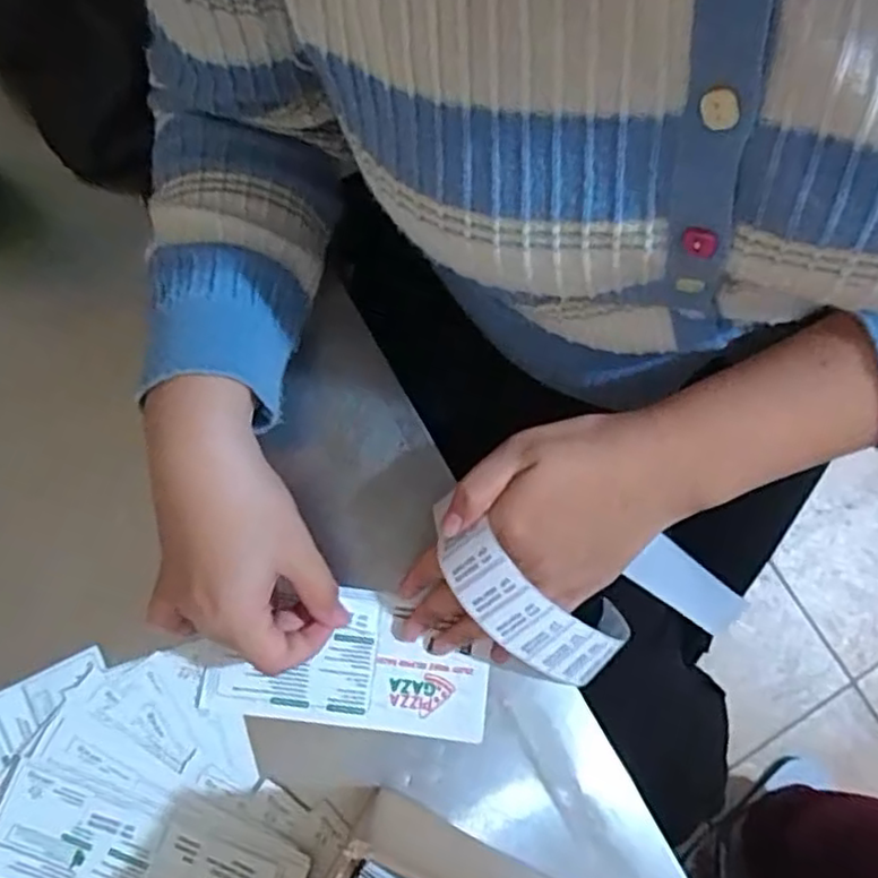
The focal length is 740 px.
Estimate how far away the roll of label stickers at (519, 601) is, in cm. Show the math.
Edges: (433, 510), (626, 642)
True size ≈ 12.1 cm
Size in pixels = √((626 − 433)² + (642 − 510)²) = 234 px
Distance = focal length × true size / size in pixels = 740 × 12.1 / 234 = 38.3 cm
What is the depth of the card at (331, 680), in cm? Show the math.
Edges: (206, 668), (486, 705)
True size ≈ 15.5 cm
Size in pixels = √((486 − 206)² + (705 − 668)²) = 282 px
Distance = focal length × true size / size in pixels = 740 × 15.5 / 282 = 40.7 cm
